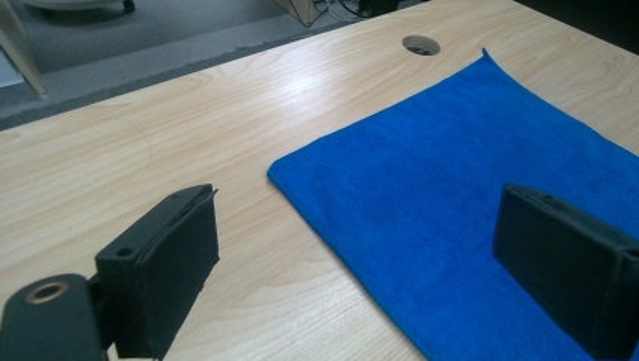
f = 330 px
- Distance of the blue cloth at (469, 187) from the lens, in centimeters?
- About 26.9 cm
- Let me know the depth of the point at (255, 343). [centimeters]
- About 18.5 cm
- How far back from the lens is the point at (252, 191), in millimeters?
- About 251 mm
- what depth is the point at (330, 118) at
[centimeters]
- About 31.1 cm
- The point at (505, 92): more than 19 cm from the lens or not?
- Yes
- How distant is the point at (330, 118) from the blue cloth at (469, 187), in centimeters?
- About 13.7 cm
